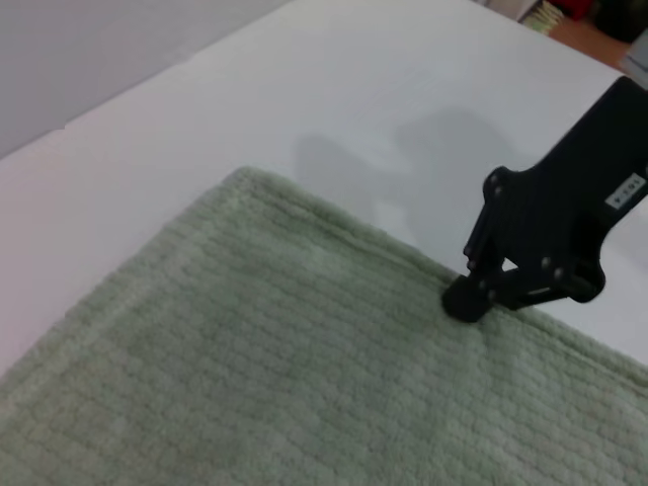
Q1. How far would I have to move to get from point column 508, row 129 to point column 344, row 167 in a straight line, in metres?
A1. About 0.159 m

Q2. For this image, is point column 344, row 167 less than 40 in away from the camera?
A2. Yes

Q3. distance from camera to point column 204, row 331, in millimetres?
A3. About 302 mm

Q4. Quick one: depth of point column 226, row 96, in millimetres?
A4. About 438 mm

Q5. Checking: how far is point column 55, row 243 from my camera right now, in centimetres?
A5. About 32.1 cm

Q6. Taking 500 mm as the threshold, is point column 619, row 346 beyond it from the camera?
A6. No

